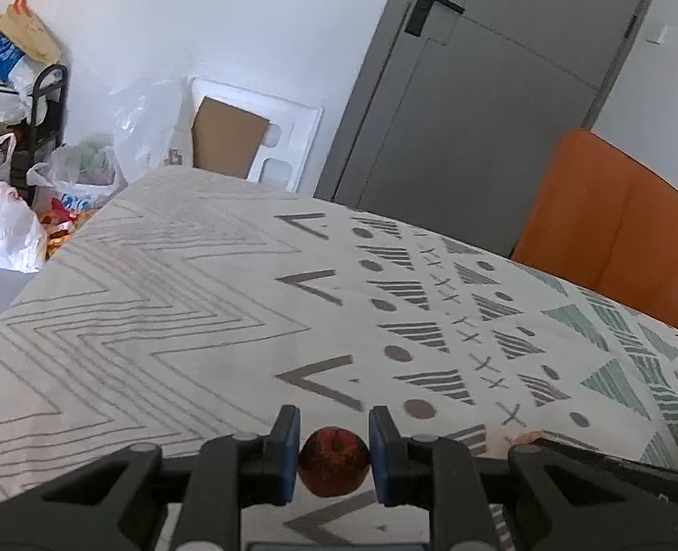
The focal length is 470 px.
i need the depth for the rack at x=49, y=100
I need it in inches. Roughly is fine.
approximately 52 in
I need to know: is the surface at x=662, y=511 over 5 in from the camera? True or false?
false
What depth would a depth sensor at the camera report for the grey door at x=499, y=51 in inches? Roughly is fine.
approximately 55 in
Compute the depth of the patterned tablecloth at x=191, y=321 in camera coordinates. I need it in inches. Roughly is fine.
approximately 9 in
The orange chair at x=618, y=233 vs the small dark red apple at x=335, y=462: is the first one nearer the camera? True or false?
false
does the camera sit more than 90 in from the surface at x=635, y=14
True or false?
false
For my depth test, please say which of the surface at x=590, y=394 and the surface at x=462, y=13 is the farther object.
the surface at x=462, y=13
